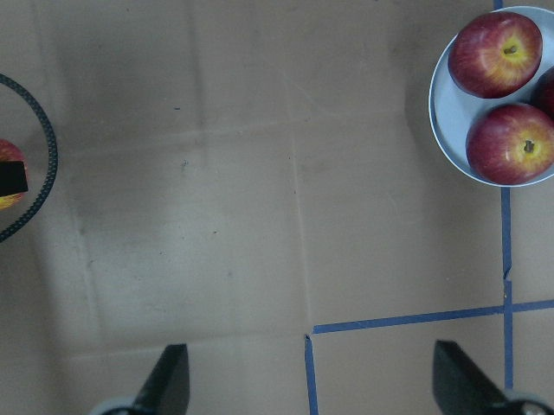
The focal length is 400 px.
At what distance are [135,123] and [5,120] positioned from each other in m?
0.140

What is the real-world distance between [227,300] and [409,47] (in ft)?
1.123

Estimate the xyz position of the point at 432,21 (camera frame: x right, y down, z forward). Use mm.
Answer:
(162, -198, 421)

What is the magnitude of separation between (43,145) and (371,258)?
0.384 metres

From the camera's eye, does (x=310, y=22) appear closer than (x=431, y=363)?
Yes

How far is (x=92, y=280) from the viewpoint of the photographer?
1.504ft

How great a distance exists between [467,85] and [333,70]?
13.3 cm

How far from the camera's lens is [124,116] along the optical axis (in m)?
0.432

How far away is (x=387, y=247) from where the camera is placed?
18.05 inches

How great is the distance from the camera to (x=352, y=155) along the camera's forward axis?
1.450 ft

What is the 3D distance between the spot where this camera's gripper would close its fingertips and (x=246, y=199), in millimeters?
300

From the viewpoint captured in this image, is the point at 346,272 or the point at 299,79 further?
the point at 346,272

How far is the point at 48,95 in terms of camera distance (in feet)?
1.404

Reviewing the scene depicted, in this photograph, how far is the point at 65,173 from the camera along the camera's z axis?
1.445 feet

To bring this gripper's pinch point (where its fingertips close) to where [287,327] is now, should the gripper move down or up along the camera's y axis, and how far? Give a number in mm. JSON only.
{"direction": "down", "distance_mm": 81}

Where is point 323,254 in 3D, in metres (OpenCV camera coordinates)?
(0.051, 0.052, 0.459)

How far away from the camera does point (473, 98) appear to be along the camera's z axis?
1.389 ft

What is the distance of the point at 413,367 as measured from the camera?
1.583 feet

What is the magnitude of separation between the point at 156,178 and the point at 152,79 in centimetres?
10.6

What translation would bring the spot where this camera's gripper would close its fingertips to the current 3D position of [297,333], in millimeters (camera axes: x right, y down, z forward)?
(10, 89, 313)

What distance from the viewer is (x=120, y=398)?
480 mm

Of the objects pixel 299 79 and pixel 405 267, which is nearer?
pixel 299 79

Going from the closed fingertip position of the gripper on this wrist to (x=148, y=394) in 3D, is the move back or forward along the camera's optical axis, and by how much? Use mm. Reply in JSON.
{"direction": "back", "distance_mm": 48}

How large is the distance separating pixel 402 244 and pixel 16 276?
441 mm

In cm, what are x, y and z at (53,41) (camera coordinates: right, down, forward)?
(-23.6, -17.7, 42.0)
